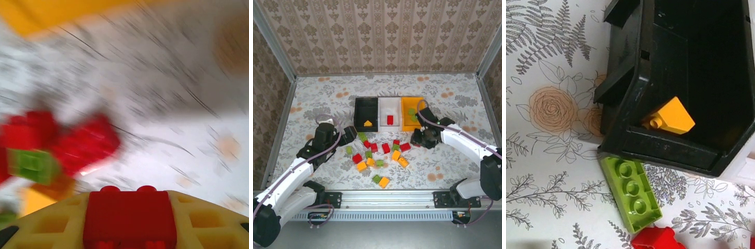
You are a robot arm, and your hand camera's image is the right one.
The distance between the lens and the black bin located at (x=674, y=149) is 0.219 m.
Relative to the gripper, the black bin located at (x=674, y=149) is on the right.
